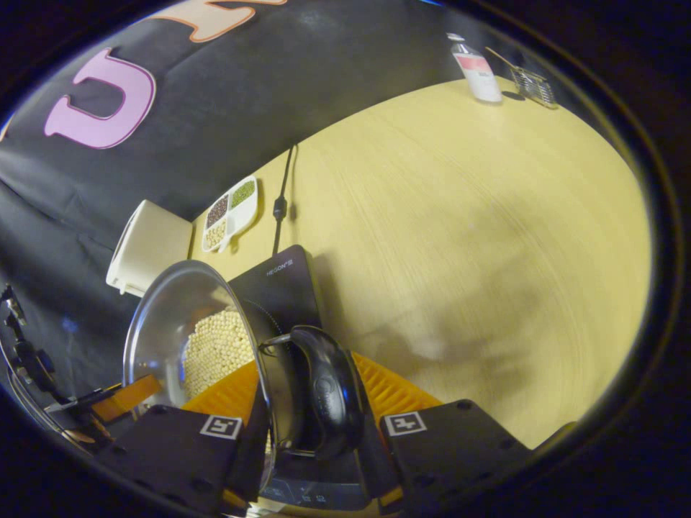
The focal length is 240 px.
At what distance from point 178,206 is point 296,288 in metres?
0.448

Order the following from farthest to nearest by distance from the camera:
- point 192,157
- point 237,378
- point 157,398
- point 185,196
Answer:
1. point 185,196
2. point 192,157
3. point 157,398
4. point 237,378

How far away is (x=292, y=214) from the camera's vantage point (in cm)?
34.8

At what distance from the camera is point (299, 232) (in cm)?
32.3

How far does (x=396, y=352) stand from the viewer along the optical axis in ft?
0.649

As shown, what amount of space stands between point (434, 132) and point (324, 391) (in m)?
0.389

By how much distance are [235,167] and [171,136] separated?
16.5 cm

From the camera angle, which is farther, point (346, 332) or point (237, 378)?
point (346, 332)

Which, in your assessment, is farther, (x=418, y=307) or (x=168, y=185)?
(x=168, y=185)

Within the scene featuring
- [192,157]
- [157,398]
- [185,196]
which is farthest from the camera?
[185,196]

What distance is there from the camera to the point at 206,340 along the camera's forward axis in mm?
210

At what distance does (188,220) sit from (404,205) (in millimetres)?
511

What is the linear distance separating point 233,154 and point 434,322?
18.86 inches

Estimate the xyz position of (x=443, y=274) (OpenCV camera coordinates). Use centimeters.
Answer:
(9.7, 1.6, 21.2)

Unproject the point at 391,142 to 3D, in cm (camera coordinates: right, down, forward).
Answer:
(8.2, -21.1, 32.4)

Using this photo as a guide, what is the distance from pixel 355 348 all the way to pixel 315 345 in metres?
0.118

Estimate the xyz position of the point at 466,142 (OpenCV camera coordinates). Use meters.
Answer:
(0.183, -0.189, 0.261)

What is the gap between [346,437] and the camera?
0.073 metres

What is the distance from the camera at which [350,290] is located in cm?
25.0

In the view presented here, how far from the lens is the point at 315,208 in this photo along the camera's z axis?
0.331 meters

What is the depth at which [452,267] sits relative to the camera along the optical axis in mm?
211

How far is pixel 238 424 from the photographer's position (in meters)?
0.057

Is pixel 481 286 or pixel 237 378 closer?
pixel 237 378
